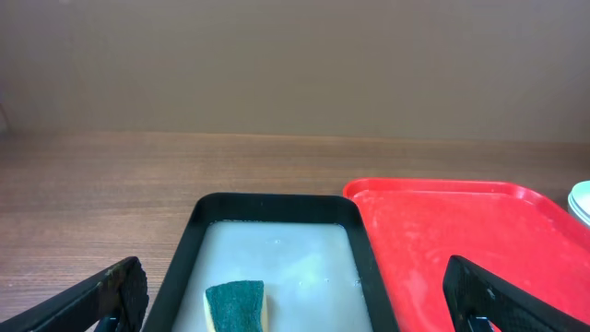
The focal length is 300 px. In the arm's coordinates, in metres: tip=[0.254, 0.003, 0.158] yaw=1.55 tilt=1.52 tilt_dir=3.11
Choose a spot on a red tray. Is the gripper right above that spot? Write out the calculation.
Red tray: at (489, 221)
Going straight down, the gripper lands: below the picture
Offset right in the picture ≈ 0.271 m
Offset up in the picture ≈ 0.246 m
Picture right, in the arm's axes = (cos(yaw), sin(yaw)) = (cos(1.55), sin(1.55)) = (0.021, 1.000)
Picture up, in the arm's axes = (-sin(yaw), cos(yaw)) = (-1.000, 0.021)
Move = offset right × picture right + offset up × picture up = 0.271 × (0.021, 1.000) + 0.246 × (-1.000, 0.021) = (-0.240, 0.276) m
Goal = tip + move = (0.254, 0.003) + (-0.240, 0.276) = (0.014, 0.279) m
Length of the move = √((-0.240)² + 0.276²) = 0.366 m
Lined up (within 0.02 m)? 0.366 ≥ 0.02, so no
